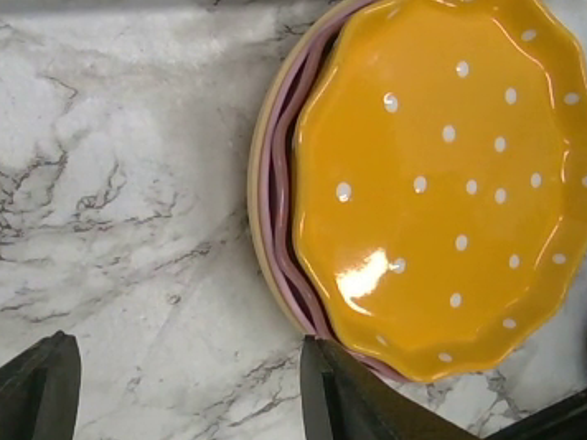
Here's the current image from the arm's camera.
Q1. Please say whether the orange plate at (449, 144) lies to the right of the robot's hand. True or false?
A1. True

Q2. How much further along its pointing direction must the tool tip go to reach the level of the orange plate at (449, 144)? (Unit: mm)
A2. 172 mm ahead.

